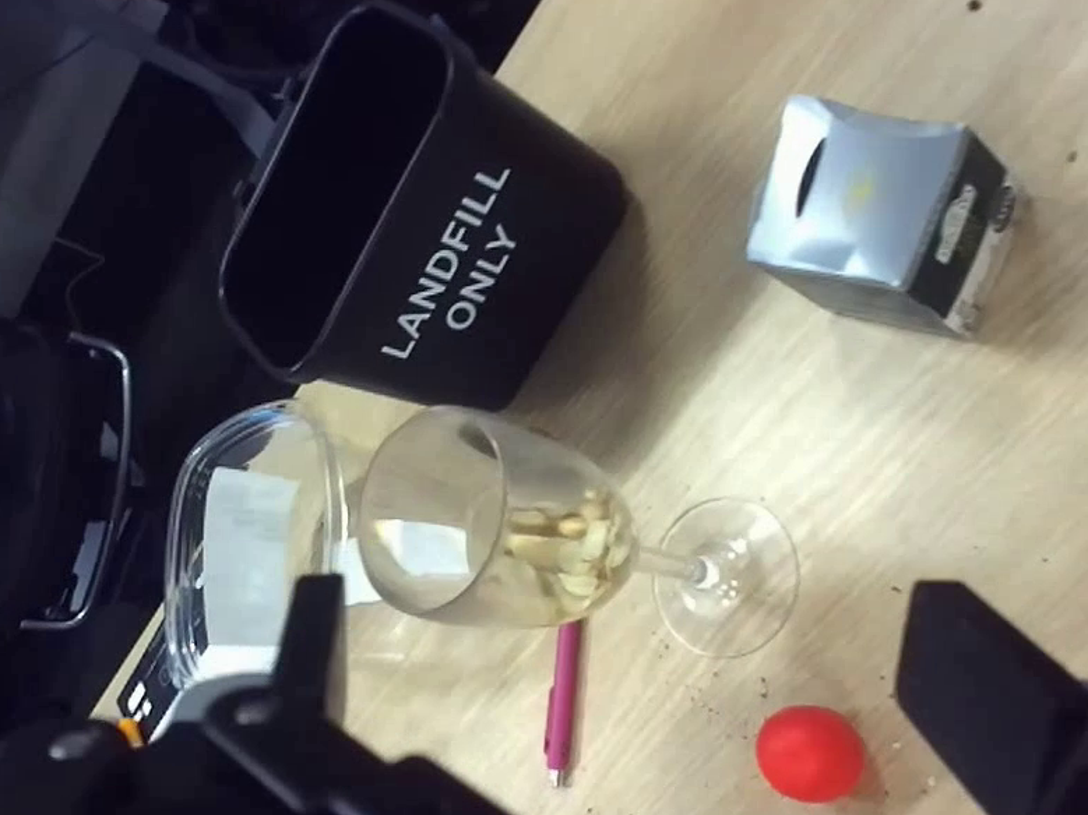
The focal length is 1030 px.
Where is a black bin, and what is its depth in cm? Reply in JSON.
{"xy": [436, 207], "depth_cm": 50.5}
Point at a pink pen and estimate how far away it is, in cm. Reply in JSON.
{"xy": [560, 705], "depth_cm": 57.2}
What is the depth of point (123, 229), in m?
3.29
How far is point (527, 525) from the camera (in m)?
0.36
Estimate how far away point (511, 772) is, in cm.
60.4
